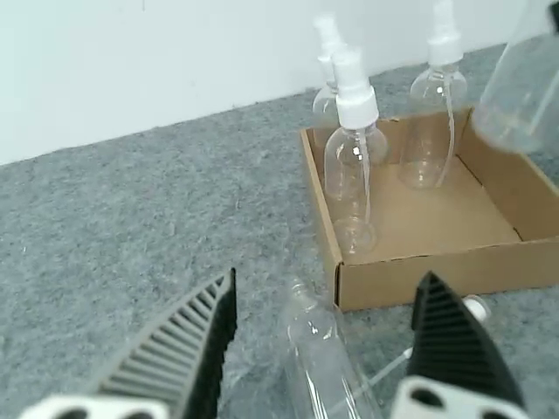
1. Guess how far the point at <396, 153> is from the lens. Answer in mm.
420 millimeters
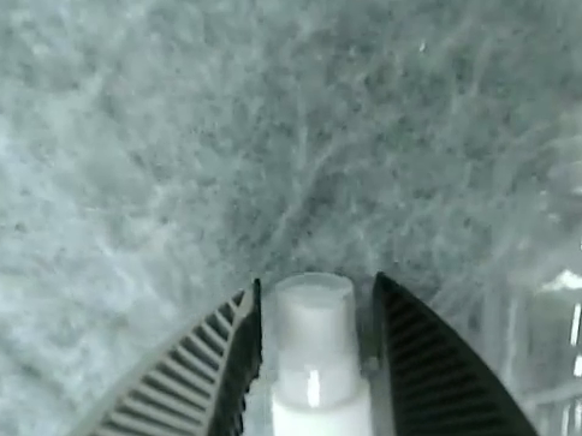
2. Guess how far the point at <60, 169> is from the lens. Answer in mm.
119 millimeters
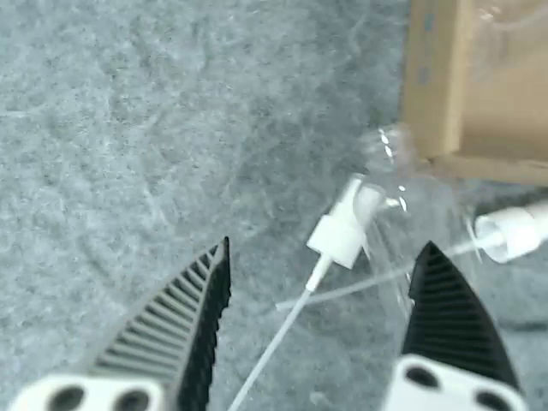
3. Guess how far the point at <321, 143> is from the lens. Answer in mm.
180 millimeters
